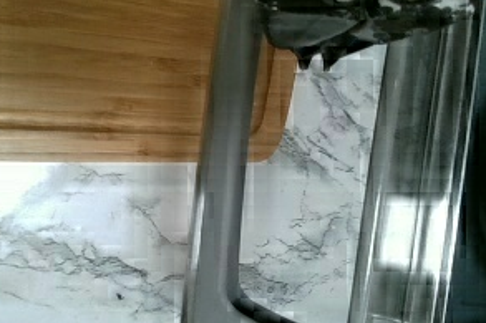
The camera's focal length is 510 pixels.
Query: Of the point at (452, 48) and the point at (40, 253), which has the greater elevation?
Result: the point at (452, 48)
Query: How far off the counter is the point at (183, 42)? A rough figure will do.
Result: 2 centimetres
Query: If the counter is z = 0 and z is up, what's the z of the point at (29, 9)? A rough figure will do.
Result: 2 centimetres
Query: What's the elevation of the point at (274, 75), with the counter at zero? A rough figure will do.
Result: 2 centimetres
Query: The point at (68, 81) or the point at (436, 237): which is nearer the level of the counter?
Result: the point at (68, 81)
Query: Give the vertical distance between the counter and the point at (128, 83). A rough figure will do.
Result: 2 centimetres
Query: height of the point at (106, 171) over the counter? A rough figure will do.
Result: 0 centimetres
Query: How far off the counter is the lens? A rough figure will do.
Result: 28 centimetres
